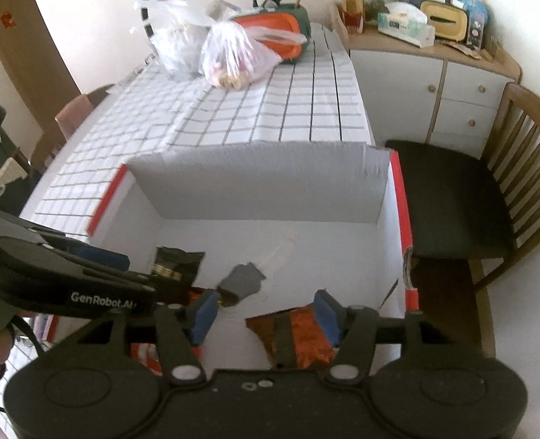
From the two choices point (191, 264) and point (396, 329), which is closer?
point (396, 329)

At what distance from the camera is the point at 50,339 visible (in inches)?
5.99

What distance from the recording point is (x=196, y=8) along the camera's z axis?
0.42 meters

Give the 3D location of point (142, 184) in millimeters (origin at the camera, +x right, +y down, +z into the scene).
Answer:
(-149, -43, 287)

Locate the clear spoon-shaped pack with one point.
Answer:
(241, 283)

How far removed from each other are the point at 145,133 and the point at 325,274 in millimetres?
457

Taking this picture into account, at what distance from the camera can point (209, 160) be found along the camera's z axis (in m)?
0.25

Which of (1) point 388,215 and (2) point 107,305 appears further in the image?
(1) point 388,215

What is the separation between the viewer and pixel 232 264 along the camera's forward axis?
0.29m

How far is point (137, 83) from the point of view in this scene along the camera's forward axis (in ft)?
2.32

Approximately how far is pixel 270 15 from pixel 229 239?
1.637ft

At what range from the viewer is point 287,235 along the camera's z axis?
297 mm

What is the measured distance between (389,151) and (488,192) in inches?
29.25

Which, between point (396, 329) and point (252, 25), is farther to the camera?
point (252, 25)

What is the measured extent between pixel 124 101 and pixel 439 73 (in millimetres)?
917

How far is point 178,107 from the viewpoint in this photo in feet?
1.73

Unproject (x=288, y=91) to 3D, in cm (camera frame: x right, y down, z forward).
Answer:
(3.7, -25.6, 49.3)

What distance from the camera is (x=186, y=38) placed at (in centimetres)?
53.9
